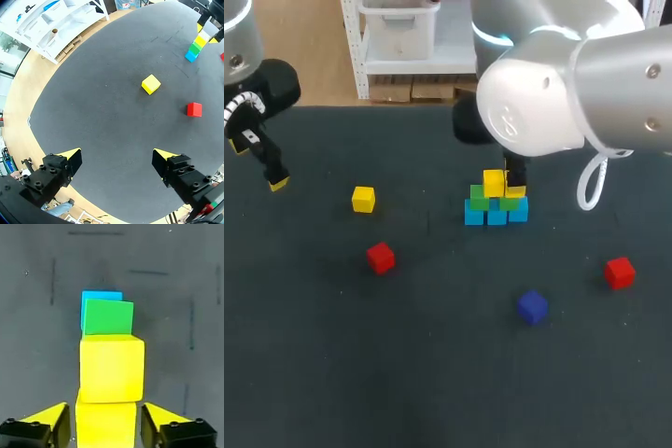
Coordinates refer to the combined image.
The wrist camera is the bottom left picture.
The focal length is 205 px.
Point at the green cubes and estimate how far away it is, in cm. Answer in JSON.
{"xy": [108, 316], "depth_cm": 11.7}
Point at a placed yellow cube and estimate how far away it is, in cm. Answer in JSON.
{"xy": [112, 365], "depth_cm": 8.9}
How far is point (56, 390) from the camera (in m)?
0.177
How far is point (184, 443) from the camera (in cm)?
6.7
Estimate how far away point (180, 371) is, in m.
0.183
